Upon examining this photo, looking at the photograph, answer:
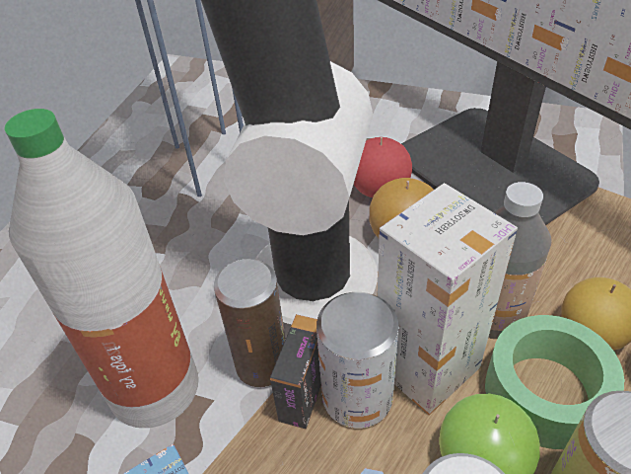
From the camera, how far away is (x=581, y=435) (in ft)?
1.387

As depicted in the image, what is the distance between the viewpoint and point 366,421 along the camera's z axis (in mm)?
537

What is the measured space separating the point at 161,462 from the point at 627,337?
423 millimetres

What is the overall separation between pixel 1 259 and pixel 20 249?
0.370 meters

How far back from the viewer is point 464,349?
520 millimetres

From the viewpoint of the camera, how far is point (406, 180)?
67.1cm

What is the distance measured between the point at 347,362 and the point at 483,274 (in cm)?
12.4

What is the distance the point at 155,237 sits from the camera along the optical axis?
0.735 metres

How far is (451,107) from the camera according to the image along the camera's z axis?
0.892m

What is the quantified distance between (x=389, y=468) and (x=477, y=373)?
0.424 ft

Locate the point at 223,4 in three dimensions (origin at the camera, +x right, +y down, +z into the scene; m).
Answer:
(-0.061, -0.154, 0.400)

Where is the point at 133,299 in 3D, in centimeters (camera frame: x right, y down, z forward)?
(-13.5, 4.6, 44.7)

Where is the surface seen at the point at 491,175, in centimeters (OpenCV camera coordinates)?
(22.3, -7.8, 76.7)

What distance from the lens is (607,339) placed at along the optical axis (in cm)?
55.6

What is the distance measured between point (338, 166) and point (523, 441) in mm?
254

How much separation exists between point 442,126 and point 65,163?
579 mm

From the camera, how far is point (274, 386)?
1.677 ft

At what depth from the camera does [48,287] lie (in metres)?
0.418
